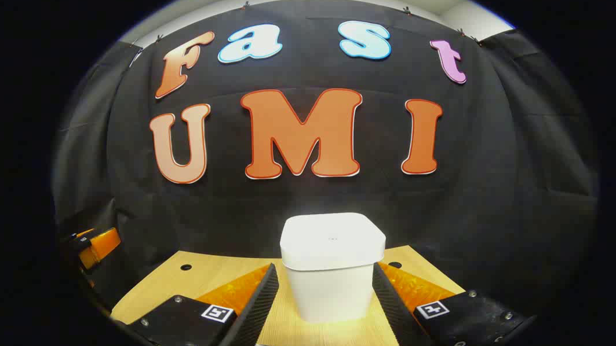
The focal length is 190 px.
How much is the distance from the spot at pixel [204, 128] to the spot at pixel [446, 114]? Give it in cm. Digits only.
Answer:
81.5
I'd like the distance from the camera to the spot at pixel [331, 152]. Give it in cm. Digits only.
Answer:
53.6
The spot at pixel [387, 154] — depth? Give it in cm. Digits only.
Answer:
54.9
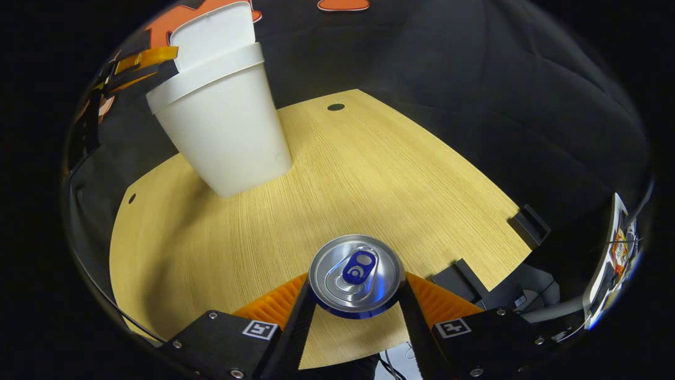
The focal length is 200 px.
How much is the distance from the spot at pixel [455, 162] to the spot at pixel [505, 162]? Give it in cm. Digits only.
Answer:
35.0
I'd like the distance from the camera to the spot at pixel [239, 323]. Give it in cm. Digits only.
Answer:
6.6
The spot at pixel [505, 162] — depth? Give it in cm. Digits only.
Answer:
47.2
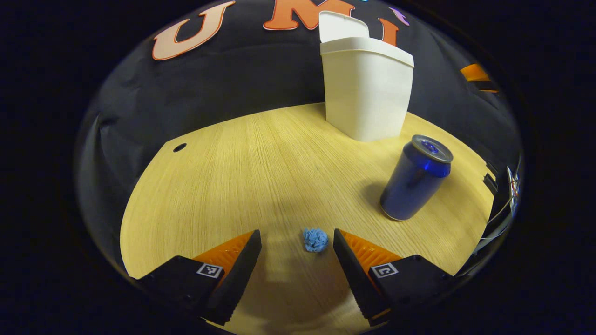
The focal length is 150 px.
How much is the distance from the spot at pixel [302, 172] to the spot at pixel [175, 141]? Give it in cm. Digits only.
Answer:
54.1
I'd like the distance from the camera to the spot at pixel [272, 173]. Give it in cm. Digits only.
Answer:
25.6
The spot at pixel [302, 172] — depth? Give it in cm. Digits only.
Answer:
25.3
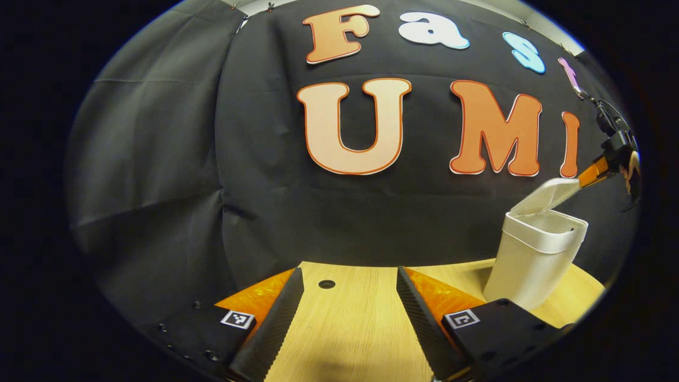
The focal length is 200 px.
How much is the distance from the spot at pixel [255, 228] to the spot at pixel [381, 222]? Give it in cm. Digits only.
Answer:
38.6
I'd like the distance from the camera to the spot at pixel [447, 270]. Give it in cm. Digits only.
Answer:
53.3
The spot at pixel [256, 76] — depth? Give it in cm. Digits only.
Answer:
47.2
